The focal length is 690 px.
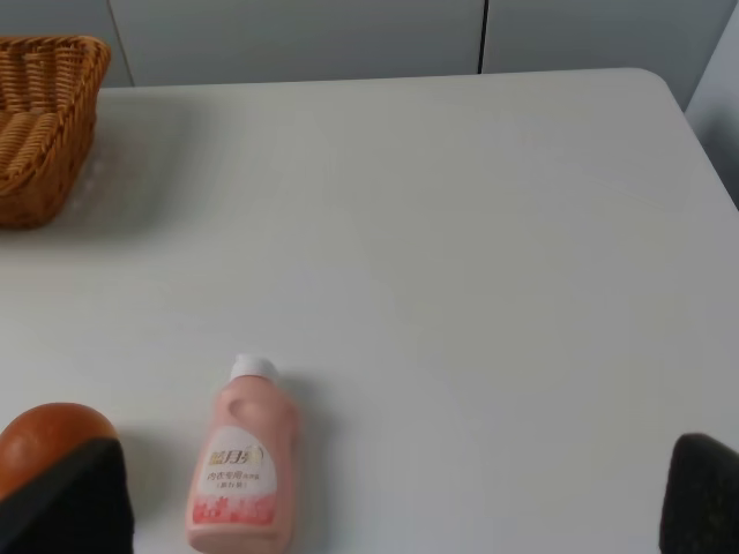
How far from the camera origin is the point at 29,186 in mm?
469

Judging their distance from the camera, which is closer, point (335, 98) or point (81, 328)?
point (81, 328)

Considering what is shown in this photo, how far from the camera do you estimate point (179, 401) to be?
0.42 metres

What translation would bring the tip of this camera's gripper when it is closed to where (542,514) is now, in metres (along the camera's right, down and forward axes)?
(0.086, 0.090, 0.245)

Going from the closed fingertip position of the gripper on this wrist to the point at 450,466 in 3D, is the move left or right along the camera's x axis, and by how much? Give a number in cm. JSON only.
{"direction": "right", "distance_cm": 4.1}

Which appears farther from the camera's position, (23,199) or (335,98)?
(335,98)

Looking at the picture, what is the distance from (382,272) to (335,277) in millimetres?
33

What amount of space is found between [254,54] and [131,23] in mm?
129

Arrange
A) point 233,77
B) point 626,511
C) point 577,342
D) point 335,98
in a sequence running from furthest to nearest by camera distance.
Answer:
point 233,77, point 335,98, point 577,342, point 626,511

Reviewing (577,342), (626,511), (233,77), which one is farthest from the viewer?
(233,77)

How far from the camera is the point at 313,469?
38.5cm

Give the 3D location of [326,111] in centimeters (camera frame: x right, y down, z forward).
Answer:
(-3.6, -15.1, 61.9)

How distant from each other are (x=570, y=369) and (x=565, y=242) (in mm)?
114

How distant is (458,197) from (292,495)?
274mm

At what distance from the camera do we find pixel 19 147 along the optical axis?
22.54 inches

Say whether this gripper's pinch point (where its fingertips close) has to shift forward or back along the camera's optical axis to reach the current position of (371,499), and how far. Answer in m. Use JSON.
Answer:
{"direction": "forward", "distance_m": 0.252}

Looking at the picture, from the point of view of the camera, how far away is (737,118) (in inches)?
27.05

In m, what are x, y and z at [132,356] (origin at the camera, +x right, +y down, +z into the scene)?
(-0.148, 0.047, 0.441)

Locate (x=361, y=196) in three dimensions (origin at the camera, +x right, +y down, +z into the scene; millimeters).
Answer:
(-4, -66, 540)

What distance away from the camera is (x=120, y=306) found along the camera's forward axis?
46.9cm

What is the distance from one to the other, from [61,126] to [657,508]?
1.476ft

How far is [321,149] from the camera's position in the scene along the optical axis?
0.58m

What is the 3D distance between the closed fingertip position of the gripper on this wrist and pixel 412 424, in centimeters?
28.8

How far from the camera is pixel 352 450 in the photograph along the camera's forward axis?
1.286ft

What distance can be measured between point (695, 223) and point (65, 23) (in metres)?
0.65

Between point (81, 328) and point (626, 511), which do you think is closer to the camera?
point (626, 511)

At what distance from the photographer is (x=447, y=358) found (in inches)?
17.10
